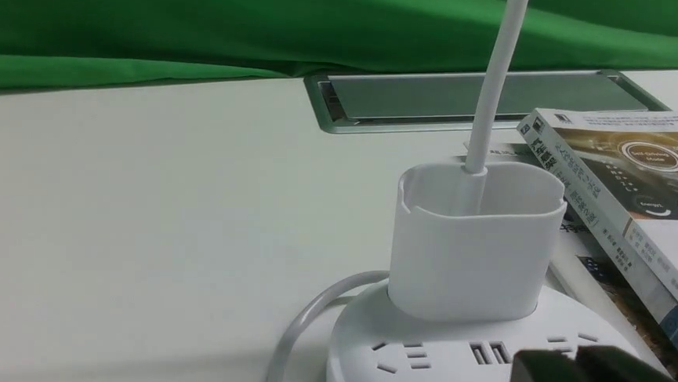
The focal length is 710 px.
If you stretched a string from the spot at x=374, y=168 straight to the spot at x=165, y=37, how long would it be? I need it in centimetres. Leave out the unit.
21.8

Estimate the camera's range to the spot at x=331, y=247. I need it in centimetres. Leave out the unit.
40.3

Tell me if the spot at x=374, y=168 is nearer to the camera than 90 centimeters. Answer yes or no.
Yes.

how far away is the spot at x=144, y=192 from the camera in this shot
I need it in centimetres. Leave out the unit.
44.5

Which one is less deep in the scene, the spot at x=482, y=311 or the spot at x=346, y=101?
spot at x=482, y=311

